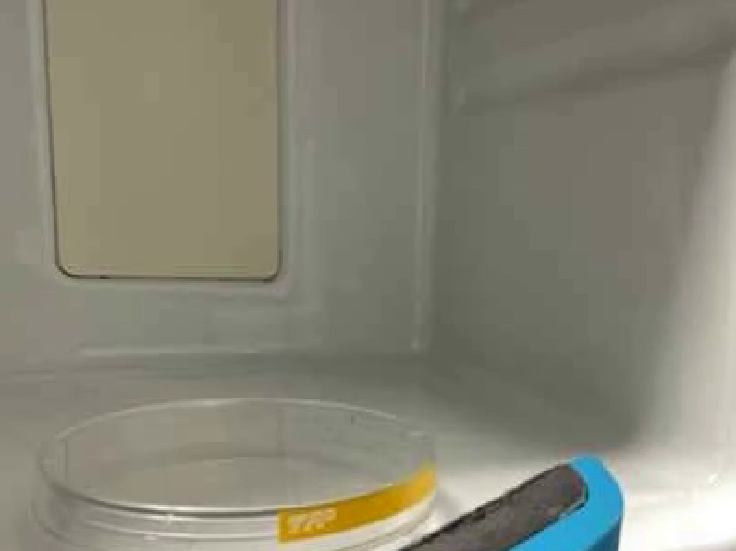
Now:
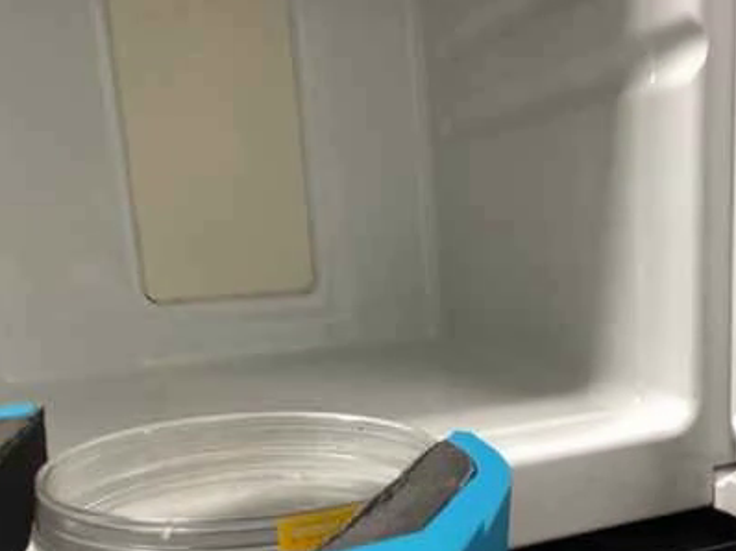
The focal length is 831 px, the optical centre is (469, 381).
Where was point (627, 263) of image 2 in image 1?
[711, 284]
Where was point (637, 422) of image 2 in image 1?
[719, 515]
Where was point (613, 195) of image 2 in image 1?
[696, 185]
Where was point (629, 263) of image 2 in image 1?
[714, 284]
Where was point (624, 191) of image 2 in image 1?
[716, 182]
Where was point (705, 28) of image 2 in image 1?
out of view
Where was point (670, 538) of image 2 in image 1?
out of view
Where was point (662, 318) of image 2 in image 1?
out of view
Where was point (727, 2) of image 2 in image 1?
out of view
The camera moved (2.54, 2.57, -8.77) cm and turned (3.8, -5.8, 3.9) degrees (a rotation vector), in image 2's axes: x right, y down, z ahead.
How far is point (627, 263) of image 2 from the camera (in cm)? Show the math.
Match in image 1: (711, 284)
Lens distortion: small
Corrected for the turn = (711, 284) rotated by (-3.8, 5.8, -3.9) degrees = (798, 318)
Parallax in x = 798 - 627 = 171 px
Pixels from centre = 798 - 469 = 329 px
Depth = (focal length * move right - pixels from centre * move ahead) / parallax = (831 * 2.54 - 329 * (-8.77)) / 171 = (2110.74 - (-2885.33)) / 171 = 4996.07 / 171 = 29.2 cm
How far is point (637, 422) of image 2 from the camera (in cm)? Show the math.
Match in image 1: (719, 515)
Lens distortion: small
Corrected for the turn = (719, 515) rotated by (-3.8, 5.8, -3.9) degrees = (829, 557)
Parallax in x = 829 - 637 = 192 px
Pixels from centre = 829 - 469 = 360 px
Depth = (focal length * move right - pixels from centre * move ahead) / parallax = (831 * 2.54 - 360 * (-8.77)) / 192 = (2110.74 - (-3157.2)) / 192 = 5267.94 / 192 = 27.4 cm
